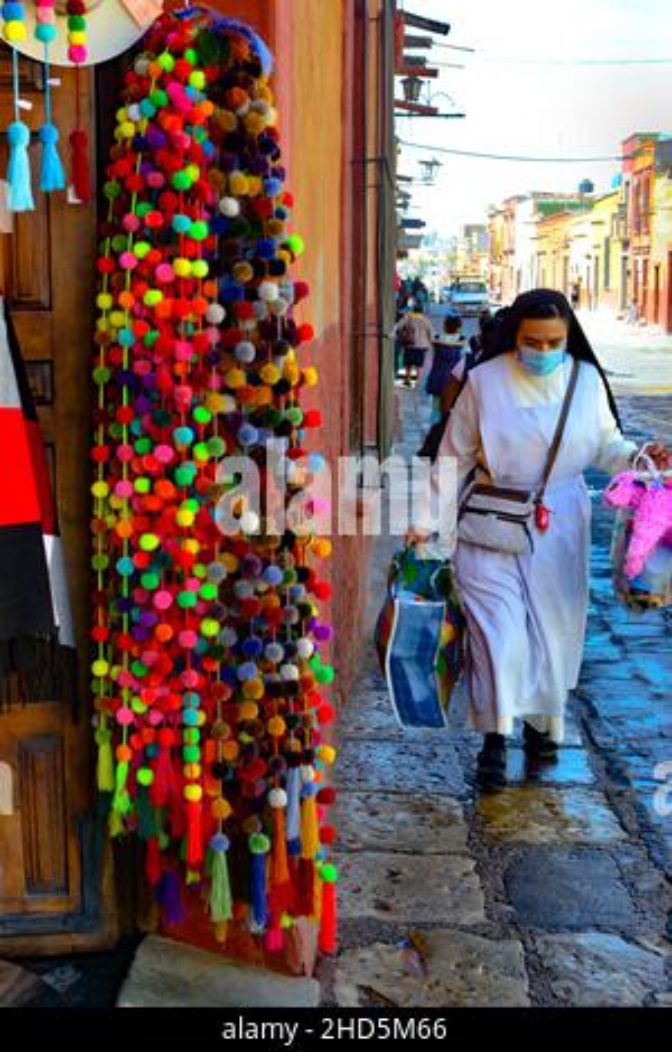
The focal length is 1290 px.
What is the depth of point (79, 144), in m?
2.939
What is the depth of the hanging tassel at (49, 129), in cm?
280.3
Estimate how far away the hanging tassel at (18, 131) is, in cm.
276.8
